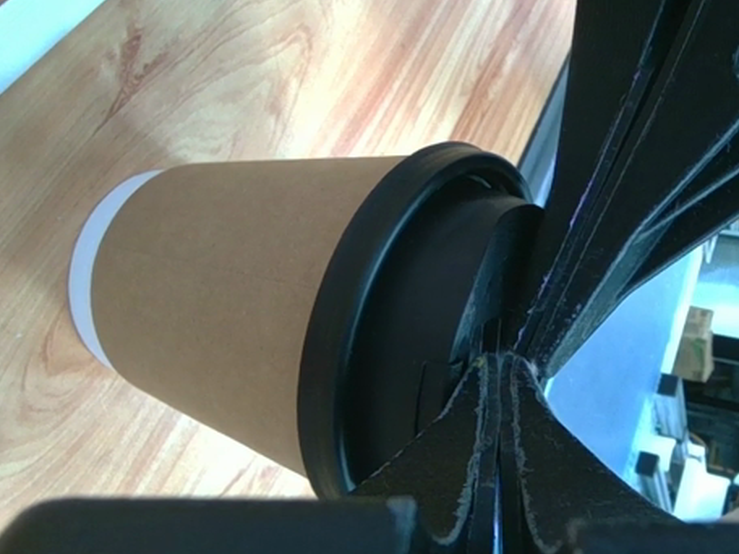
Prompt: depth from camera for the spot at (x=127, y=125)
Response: Close to 19.9 cm.

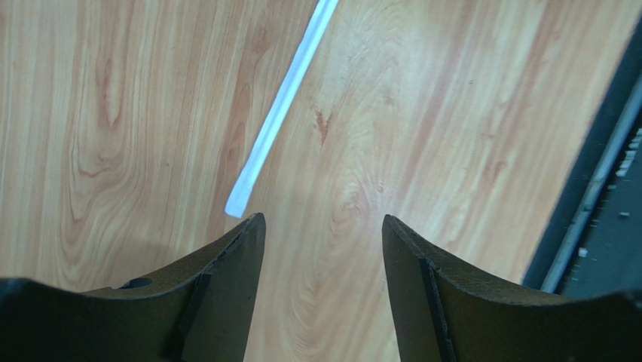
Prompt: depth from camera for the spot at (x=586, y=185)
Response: Close to 26.8 cm.

